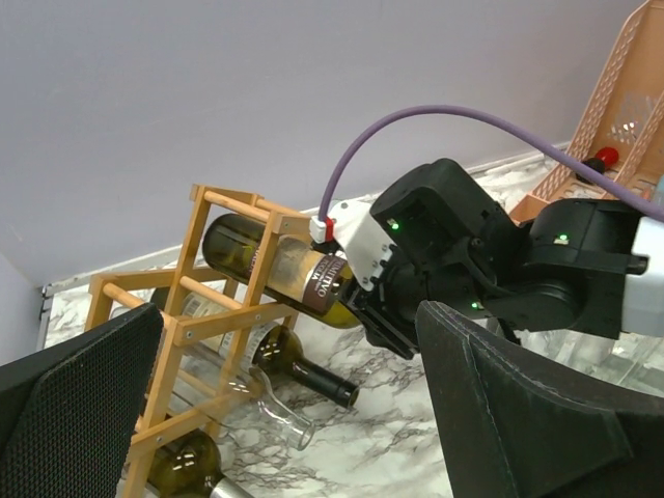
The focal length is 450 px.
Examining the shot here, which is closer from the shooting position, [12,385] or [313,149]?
[12,385]

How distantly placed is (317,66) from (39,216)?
48.5cm

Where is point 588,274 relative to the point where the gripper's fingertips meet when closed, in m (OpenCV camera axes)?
(0.161, -0.006, 0.114)

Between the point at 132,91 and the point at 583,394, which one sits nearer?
the point at 583,394

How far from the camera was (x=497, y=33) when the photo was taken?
2.286 ft

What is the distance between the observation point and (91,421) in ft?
0.32

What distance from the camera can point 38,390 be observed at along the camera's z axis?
0.253 feet

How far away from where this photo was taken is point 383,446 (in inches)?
20.80

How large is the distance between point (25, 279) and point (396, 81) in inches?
27.77

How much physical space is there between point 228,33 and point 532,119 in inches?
22.29

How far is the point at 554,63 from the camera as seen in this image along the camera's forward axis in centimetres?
76.6

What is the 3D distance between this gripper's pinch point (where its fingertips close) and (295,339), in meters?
0.40

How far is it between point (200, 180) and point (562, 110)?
0.67 m

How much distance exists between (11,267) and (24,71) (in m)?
0.34

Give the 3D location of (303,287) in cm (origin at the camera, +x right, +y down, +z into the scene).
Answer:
(-3.1, 4.1, 47.4)

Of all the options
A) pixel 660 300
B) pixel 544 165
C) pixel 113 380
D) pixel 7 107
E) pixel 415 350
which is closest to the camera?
pixel 113 380

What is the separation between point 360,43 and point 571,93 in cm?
42.8

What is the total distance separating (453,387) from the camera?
0.384 ft

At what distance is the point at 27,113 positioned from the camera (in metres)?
0.57

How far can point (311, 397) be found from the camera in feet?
1.89

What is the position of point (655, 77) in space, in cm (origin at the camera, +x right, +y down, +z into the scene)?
(48.8, -26.0, 70.1)

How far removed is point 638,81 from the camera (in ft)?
2.35

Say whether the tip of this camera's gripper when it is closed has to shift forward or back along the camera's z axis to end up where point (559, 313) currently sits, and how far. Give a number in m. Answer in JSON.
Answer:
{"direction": "forward", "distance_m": 0.130}

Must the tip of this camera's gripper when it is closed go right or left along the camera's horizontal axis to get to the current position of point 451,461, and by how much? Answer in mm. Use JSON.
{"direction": "right", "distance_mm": 46}

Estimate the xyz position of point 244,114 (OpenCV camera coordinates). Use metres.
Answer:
(-0.131, -0.199, 0.663)

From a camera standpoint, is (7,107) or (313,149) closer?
(7,107)

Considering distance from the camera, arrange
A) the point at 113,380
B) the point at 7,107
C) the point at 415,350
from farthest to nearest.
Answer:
the point at 7,107, the point at 415,350, the point at 113,380
